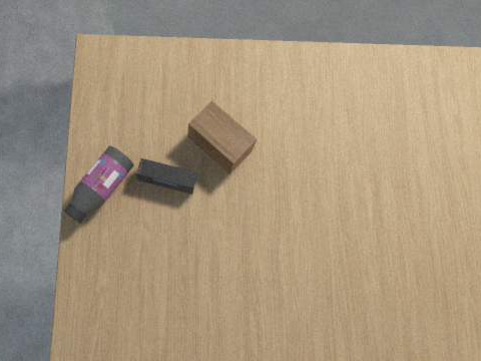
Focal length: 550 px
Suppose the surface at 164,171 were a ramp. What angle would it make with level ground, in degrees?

0

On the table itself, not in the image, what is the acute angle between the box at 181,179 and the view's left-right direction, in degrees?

13

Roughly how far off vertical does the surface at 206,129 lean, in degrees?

89

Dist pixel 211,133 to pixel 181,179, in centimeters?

7.9

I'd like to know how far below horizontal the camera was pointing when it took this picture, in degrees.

72

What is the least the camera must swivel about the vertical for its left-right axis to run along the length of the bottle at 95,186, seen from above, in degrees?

56

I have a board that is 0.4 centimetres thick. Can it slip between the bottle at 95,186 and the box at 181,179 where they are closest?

yep

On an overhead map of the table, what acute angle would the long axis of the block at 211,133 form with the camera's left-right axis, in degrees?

42

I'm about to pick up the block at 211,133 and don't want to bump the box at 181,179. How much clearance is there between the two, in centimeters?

4.0

